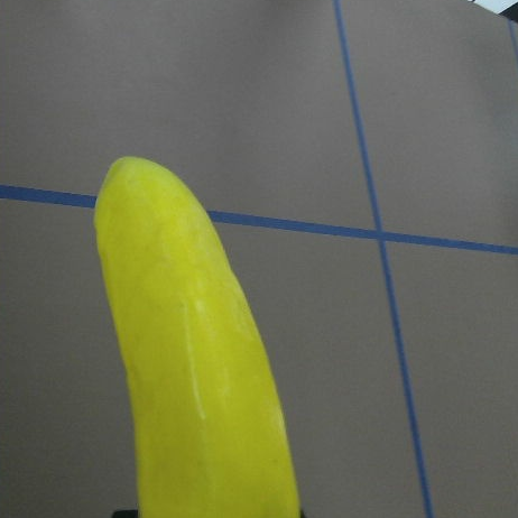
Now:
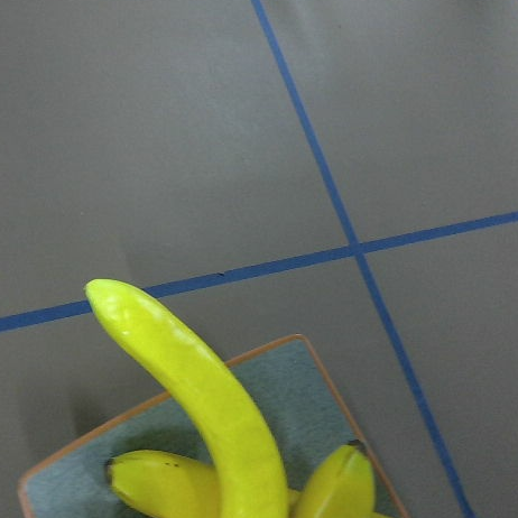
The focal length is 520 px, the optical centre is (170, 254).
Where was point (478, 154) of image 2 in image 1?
[92, 142]
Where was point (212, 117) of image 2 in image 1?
out of view
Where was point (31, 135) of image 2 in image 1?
out of view
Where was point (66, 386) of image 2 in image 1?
out of view
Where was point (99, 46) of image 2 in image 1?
out of view
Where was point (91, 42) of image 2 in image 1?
out of view
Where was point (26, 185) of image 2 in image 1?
out of view
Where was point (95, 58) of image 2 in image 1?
out of view
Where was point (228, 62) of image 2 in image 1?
out of view
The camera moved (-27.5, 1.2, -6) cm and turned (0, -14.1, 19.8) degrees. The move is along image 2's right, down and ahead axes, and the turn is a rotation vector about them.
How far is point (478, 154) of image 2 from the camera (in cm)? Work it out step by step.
Same point in image 1: (92, 142)
Lens distortion: small
Corrected for the turn = (92, 142) rotated by (0, 14.1, -19.8) degrees = (185, 154)
Parallax in x = 185 - 478 = -293 px
Pixels from centre = 185 - 170 = 15 px
Depth = (focal length * move right - pixels from centre * move ahead) / parallax = (520 * (-27.5) - 15 * (-6)) / (-293) = (-14300 - (-90)) / (-293) = -14210 / (-293) = 48.5 cm
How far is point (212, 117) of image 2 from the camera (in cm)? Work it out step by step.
Same point in image 1: out of view, so can't triangulate
Depth ~ 45.9 cm
